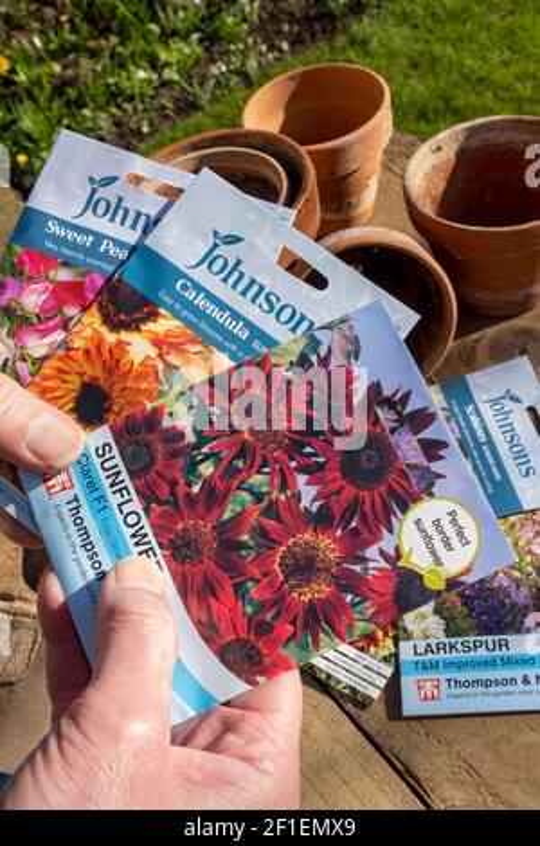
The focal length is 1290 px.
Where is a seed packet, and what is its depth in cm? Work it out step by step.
Pixel: (276, 506)
Edges: (56, 567), (459, 452)
Size in the image = sqrt((459 - 56)^2 + (567 - 452)^2) = 419 px
Actual size ≈ 16.3 cm
Distance = focal length * actual size / size in the image = 1290 * 16.3 / 419 = 50.2 cm
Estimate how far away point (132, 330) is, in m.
0.530
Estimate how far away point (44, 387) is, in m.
0.525
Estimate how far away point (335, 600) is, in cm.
49.6
